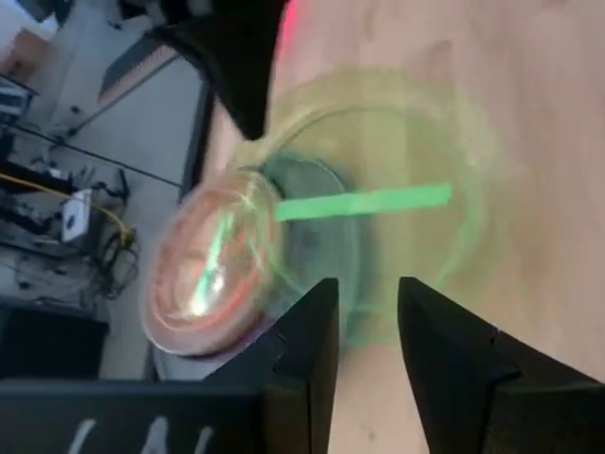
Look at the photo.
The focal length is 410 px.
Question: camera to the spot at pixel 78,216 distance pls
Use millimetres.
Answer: I'd say 2879 millimetres.

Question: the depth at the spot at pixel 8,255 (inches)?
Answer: I'd estimate 113.9 inches.

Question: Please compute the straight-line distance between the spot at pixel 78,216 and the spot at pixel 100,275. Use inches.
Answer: It comes to 18.6 inches.

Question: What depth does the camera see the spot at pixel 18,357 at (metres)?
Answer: Approximately 2.099 metres.

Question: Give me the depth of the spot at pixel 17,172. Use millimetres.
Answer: It's about 2809 millimetres away.

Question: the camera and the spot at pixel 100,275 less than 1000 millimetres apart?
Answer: No

